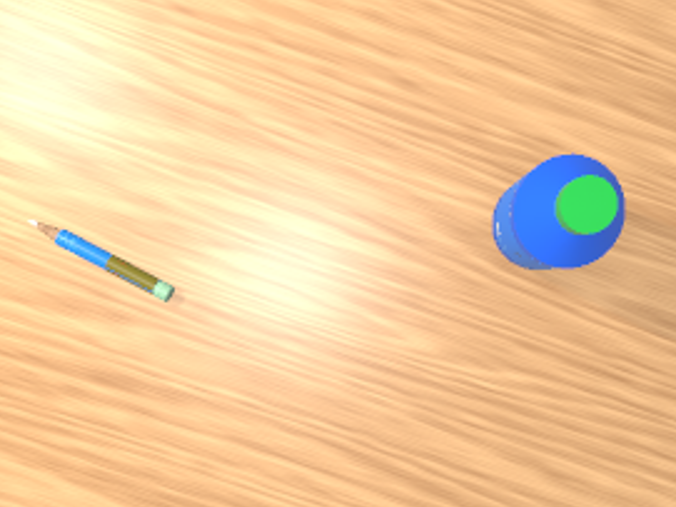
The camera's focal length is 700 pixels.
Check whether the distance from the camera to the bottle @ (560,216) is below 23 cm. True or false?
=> false
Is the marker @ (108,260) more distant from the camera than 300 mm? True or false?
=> true
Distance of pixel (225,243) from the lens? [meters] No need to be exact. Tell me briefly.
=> Seen from the camera, pixel (225,243) lies at a depth of 0.52 m.
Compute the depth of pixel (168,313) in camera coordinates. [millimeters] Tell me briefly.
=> The camera is separated from pixel (168,313) by 523 mm.
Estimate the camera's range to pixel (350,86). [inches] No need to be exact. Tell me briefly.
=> Along the camera's viewing axis, pixel (350,86) is 20 in out.
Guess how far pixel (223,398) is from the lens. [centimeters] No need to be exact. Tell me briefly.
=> The camera is separated from pixel (223,398) by 52 cm.
